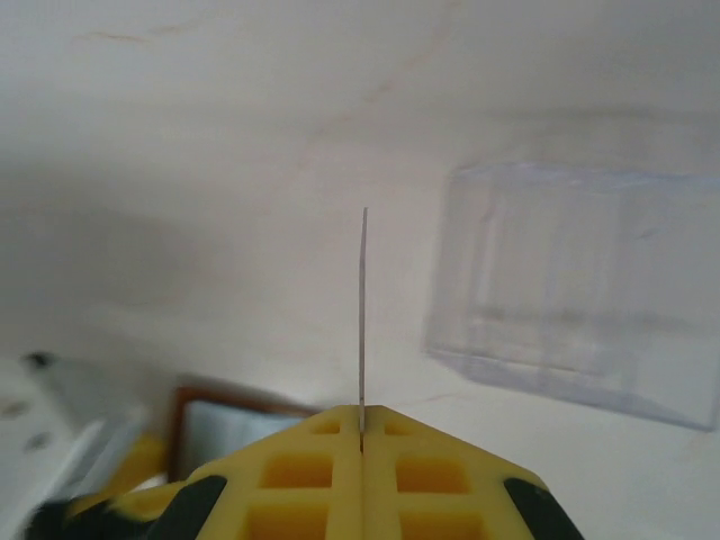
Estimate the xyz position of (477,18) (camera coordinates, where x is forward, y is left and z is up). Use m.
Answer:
(0.243, -0.066, 0.140)

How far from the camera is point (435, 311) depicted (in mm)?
251

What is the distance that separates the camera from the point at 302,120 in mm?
256

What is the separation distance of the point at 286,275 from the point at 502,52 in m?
0.174

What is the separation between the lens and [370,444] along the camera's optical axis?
0.073 metres

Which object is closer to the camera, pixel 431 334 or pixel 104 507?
pixel 104 507

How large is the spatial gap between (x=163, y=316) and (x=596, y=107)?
277mm

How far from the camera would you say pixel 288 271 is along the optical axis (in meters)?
0.260

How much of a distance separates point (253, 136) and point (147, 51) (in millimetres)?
85

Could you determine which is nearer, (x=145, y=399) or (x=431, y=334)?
(x=431, y=334)

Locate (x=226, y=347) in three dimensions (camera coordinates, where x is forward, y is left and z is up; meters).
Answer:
(0.266, 0.079, -0.046)

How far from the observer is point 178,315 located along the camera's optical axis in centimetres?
26.9

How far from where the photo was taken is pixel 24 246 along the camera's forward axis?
27.9 cm

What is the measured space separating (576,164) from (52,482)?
0.281m

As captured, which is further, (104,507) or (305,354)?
(305,354)

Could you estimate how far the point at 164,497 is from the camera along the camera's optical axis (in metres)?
0.225

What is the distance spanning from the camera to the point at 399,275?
25.3 cm
